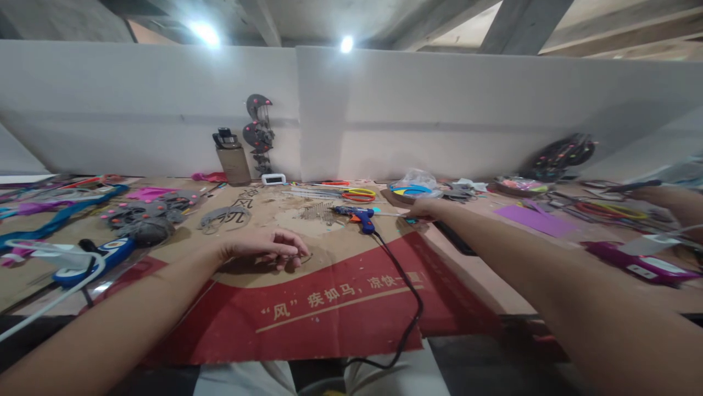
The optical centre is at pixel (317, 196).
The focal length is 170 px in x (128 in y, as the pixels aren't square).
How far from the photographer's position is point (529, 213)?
53.1cm

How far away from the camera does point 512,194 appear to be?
0.650m

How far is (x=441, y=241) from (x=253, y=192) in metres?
0.557

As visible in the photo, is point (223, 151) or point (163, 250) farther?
point (223, 151)

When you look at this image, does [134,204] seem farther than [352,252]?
Yes

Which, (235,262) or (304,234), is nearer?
(235,262)

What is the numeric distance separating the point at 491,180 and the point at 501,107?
1.129ft

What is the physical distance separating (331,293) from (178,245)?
0.325m

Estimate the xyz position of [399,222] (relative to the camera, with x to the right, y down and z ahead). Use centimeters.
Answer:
(21.1, 9.0, 44.5)

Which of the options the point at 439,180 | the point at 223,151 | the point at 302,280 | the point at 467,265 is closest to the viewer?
the point at 302,280

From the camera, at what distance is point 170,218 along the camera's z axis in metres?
0.425

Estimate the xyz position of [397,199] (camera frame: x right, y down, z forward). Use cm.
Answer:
(26.7, 1.5, 58.0)

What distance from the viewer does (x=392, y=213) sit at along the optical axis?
481 mm

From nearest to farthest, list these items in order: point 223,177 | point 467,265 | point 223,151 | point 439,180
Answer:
point 467,265 < point 223,151 < point 223,177 < point 439,180

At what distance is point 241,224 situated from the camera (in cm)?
42.1

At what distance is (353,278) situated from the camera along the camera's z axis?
0.957 feet

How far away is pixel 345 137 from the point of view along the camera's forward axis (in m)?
0.597

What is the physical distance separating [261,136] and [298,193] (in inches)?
10.49

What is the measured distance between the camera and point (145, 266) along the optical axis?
11.80 inches

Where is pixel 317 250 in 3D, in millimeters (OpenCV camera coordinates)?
(1, 144, 349)

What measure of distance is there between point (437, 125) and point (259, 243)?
72.4 cm

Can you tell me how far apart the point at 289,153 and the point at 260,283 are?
1.634ft

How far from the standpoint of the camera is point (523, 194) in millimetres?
642
